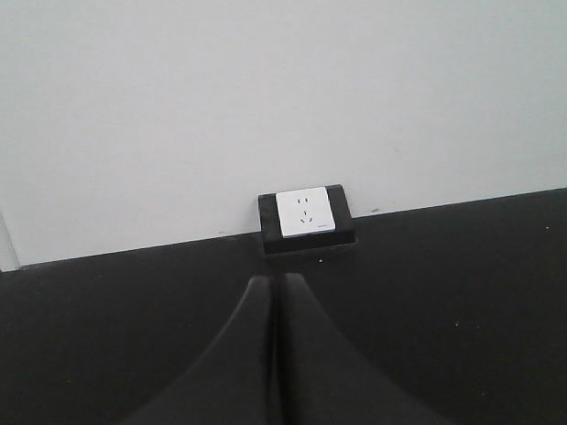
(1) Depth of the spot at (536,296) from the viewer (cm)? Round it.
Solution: Roughly 55 centimetres.
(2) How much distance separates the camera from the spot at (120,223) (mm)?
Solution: Roughly 774 millimetres.
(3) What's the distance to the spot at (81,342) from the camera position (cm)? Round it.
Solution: Roughly 58 centimetres.
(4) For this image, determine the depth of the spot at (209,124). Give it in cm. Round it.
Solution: Roughly 72 centimetres.
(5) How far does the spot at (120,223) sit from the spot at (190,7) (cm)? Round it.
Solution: Roughly 37 centimetres.
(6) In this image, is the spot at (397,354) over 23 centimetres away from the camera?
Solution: Yes.
